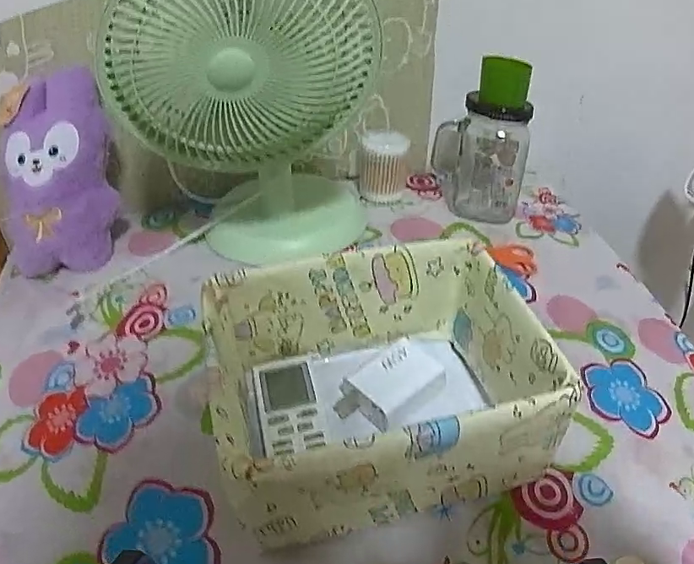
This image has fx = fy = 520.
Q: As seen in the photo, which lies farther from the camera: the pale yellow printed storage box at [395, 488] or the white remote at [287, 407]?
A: the white remote
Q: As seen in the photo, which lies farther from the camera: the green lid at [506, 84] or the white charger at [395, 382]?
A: the green lid
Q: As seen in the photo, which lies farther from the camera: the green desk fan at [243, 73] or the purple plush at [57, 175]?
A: the purple plush
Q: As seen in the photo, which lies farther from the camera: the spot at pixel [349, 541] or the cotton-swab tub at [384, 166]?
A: the cotton-swab tub at [384, 166]
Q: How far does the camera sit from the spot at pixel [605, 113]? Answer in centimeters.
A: around 68.9cm
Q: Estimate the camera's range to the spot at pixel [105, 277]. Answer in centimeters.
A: around 51.2cm
